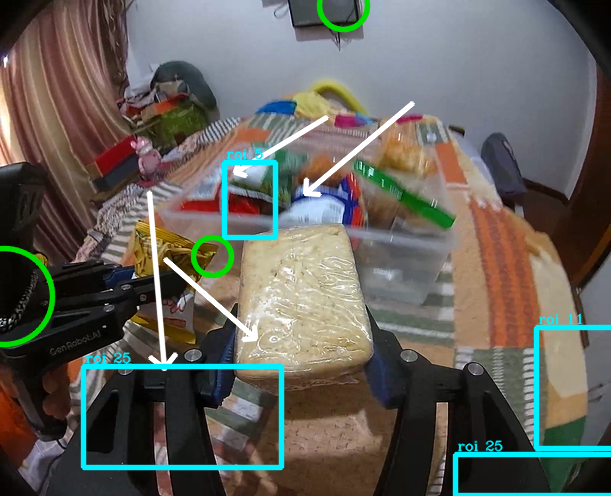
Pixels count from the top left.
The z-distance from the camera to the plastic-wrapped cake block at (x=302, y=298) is 9.4 cm.
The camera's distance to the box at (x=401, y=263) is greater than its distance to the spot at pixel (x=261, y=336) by 6.3 cm.
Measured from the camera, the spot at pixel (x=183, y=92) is 127.0 cm away.
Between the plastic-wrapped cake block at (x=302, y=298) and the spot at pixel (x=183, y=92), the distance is 187.9 cm.
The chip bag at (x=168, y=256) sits 14.9 cm from the camera.
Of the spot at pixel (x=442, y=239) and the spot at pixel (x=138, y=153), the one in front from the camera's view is the spot at pixel (x=442, y=239).
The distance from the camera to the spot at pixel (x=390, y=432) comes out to 10.8 cm.
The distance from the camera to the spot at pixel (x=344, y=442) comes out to 10.9 cm.
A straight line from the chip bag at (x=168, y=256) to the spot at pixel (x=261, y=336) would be 10.5 cm long.
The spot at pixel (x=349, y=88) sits 120.7 cm from the camera.
